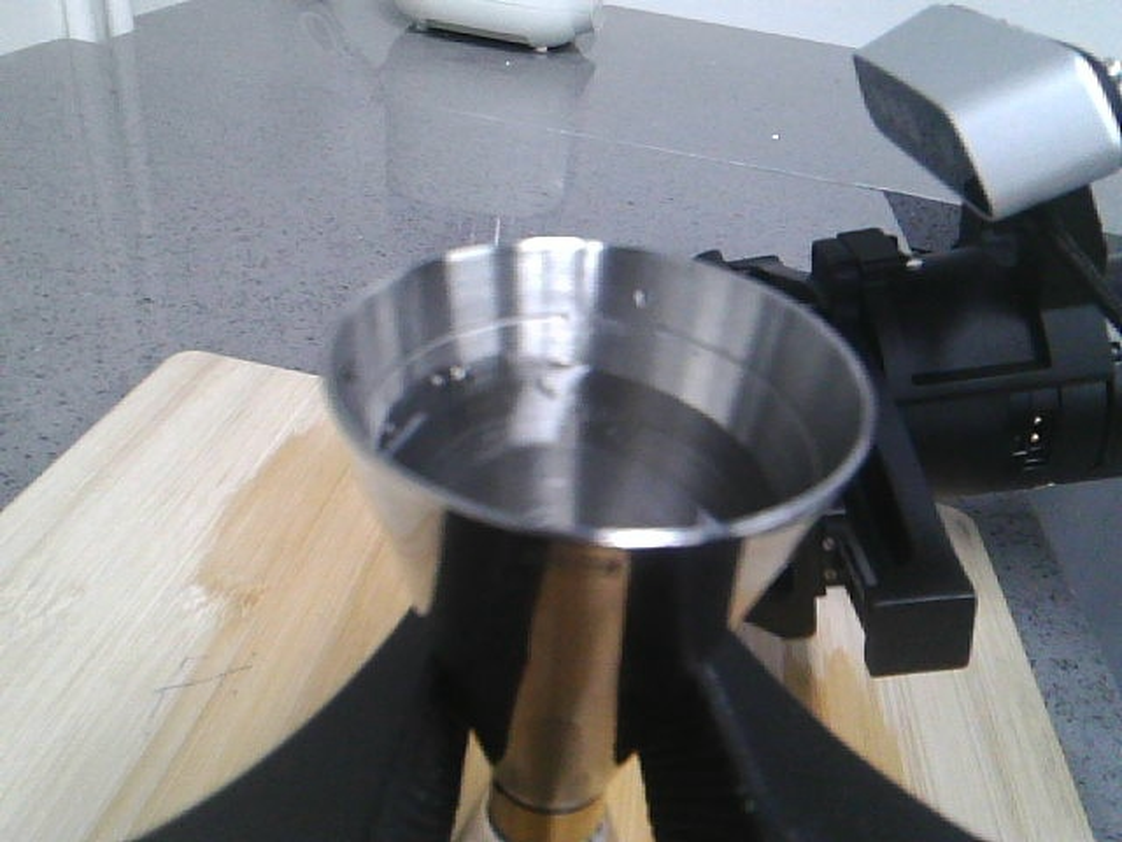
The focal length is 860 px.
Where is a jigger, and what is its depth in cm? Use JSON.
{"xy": [602, 434], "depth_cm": 9.9}
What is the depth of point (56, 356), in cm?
32.0
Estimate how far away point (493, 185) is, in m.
0.541
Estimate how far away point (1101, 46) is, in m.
1.069
